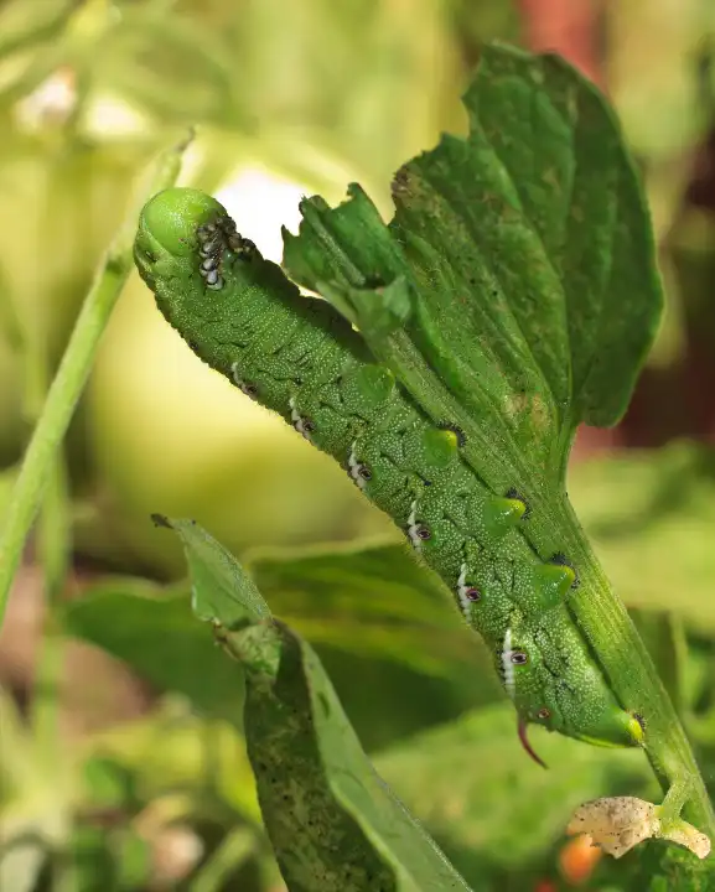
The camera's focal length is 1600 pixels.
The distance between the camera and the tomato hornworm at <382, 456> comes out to 153 millimeters.
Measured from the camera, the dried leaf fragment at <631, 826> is 145 millimeters away.
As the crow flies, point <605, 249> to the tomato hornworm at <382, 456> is 30 millimeters.
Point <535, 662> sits 157 millimeters from the camera.
